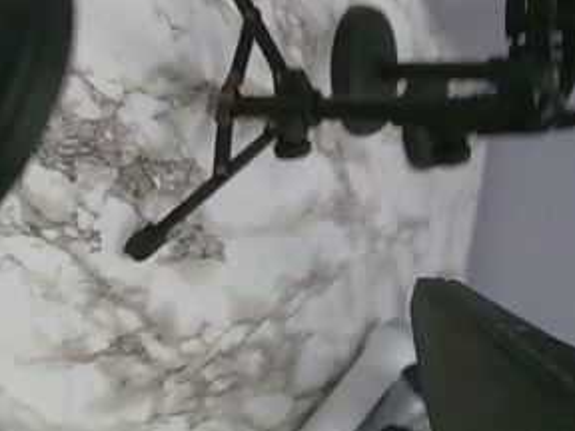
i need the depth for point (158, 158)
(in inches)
Point (158, 158) lies at roughly 17.1 inches from the camera.
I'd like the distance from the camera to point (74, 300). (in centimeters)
Point (74, 300) sits 38.6 centimeters from the camera.
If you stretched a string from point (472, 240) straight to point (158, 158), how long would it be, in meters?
Straight-line distance, point (472, 240) to point (158, 158): 0.704 meters.
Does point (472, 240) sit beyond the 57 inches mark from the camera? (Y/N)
N
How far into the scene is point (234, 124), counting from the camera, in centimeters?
The distance from the camera to point (234, 124) is 50.1 centimeters.
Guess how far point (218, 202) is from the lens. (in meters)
The range from the camera to point (218, 202) is 0.494 meters.
